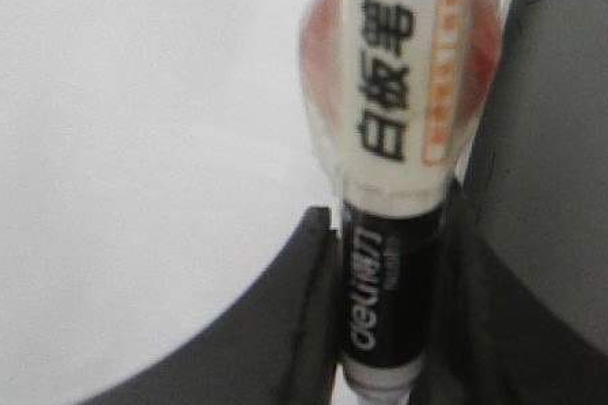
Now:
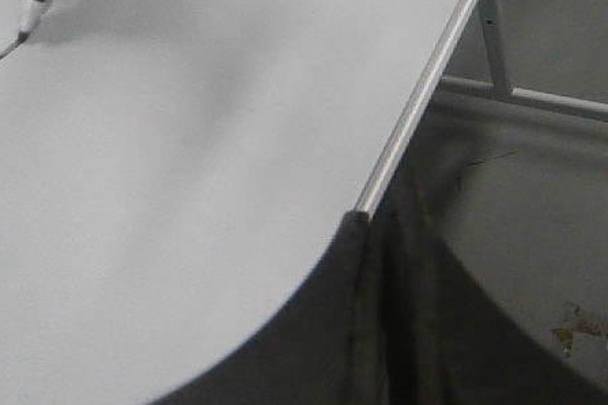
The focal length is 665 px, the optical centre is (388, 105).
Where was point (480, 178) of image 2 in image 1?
[543, 16]
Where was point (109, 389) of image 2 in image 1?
out of view
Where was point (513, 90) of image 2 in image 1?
out of view
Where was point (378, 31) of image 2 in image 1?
out of view
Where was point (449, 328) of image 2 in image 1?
on the gripper
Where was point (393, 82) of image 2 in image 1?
out of view
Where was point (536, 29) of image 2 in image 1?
out of view
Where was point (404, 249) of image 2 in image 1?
on the gripper
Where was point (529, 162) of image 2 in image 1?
out of view
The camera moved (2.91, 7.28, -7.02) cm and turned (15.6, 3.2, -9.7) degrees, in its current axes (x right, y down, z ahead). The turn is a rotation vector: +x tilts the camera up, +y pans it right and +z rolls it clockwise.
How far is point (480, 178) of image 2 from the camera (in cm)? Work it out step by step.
In image 1: (543, 16)
Lens distortion: small
With the camera's turn undone = (543, 16) rotated by (-15.6, -3.2, 9.7) degrees = (502, 222)
Shift in y = 222 - 178 = 44 px
Pixels from centre = 222 - 105 = 117 px
Depth = (focal length * move down - pixels from centre * move ahead) / shift = (665 * 7.28 - 117 * (-7.02)) / 44 = (4841.2 - (-821.34)) / 44 = 5662.54 / 44 = 128.7 cm
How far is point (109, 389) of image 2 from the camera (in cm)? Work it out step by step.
In image 1: out of view, so can't triangulate
Depth ~ 37.6 cm
